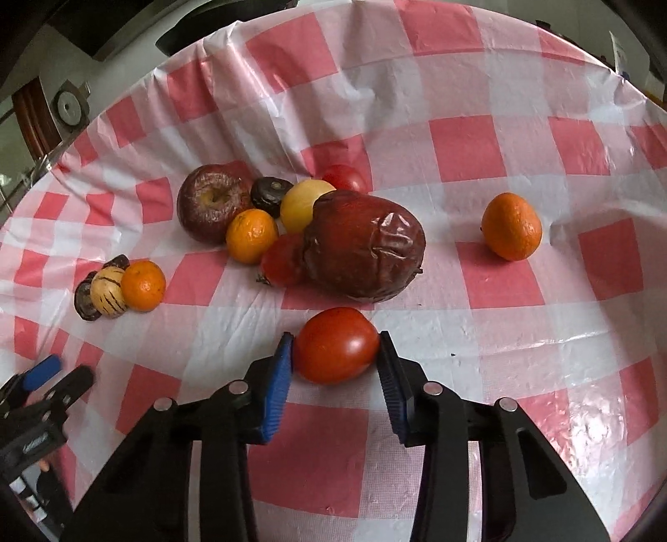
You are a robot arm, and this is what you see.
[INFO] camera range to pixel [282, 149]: 7.7in
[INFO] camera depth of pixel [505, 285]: 5.4in
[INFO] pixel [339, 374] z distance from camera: 4.1in
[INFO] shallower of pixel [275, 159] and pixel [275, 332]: pixel [275, 332]
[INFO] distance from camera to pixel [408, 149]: 7.2in
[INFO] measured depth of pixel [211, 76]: 5.5in
